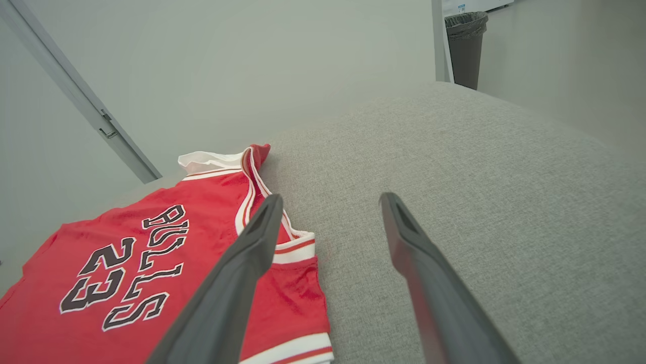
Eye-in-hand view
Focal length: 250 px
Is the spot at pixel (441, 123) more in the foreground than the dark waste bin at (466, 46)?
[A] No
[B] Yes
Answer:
[B] Yes
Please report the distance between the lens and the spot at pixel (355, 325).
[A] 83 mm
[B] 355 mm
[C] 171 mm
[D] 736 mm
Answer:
[C] 171 mm
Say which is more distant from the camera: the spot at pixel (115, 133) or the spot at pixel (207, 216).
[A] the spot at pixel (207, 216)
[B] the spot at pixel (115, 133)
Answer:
[B] the spot at pixel (115, 133)
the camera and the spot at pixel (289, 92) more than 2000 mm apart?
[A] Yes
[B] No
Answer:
[B] No
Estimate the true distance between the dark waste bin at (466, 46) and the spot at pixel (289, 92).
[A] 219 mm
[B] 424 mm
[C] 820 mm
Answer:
[C] 820 mm
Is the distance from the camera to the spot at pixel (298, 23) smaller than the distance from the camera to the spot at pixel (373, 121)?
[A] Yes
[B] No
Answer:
[B] No
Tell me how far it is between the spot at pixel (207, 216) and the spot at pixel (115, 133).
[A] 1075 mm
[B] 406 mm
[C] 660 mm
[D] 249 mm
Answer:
[C] 660 mm
